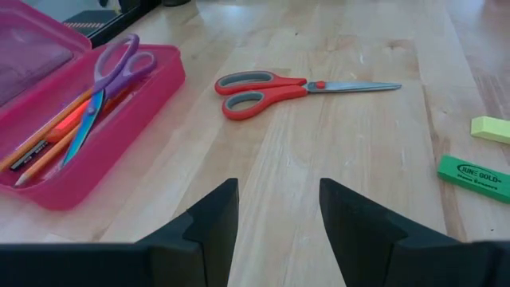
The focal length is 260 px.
1. Compared with the jaws, is the purple-handled scissors at x=112, y=83 on the left or the right?
Left.
2. If I want the fingers aimed exactly at the red scissors at x=259, y=86, how do I shift them without going forward?
Left by 0.8 centimeters, up by 2.0 centimeters.
3. how far in front of the tool tip is the green eraser at x=466, y=174, along the approach
6.6 centimeters.
4. How far laterally do the gripper fingers have to travel to be aligned with the green eraser at x=466, y=174?
Right by 13.7 centimeters.
5. Along the tool's pointing axis, how far past the tip is the red scissors at x=259, y=86?
19.0 centimeters.
6. vertical offset, wrist-cam image, gripper line to the purple-handled scissors at x=112, y=83
Up by 2.4 centimeters.
